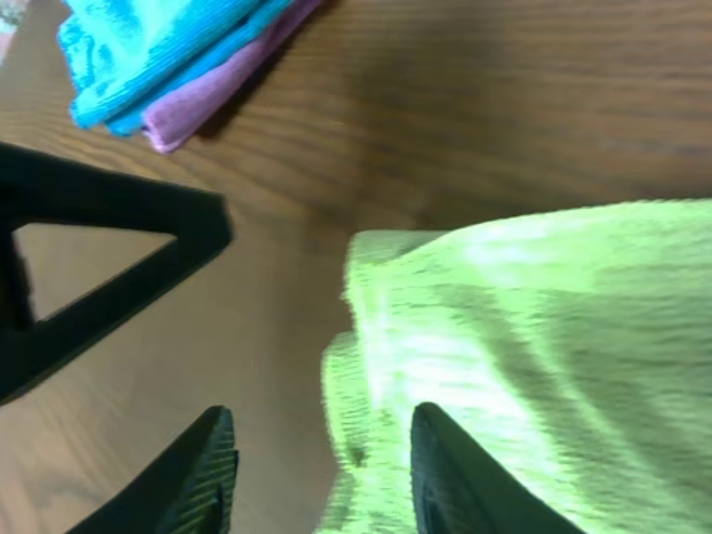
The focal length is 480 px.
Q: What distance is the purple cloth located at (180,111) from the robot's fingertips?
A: ~23.3 cm.
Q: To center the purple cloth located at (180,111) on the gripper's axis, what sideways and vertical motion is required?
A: 8.0 cm to the left and 3.7 cm up.
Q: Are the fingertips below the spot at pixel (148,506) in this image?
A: No.
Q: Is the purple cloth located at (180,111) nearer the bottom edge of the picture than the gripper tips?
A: No.
